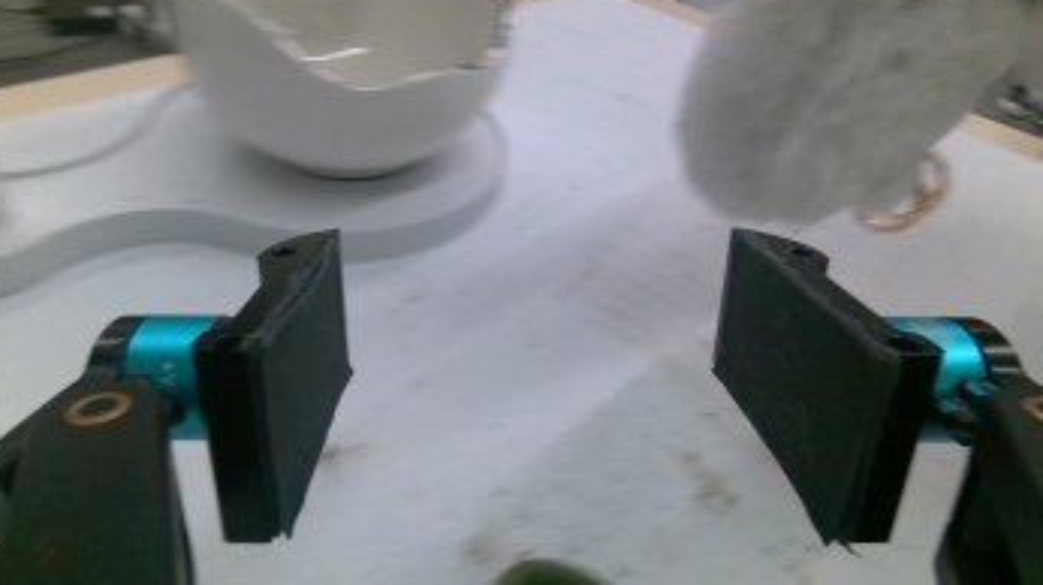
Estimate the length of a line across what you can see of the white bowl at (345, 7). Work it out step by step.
Physical span: about 12.2 cm
Edges: (179, 43), (504, 43)
Span in the image = 504 - 179 = 325 px
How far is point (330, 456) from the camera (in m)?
0.19
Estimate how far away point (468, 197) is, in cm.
28.8
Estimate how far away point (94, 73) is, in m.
0.36
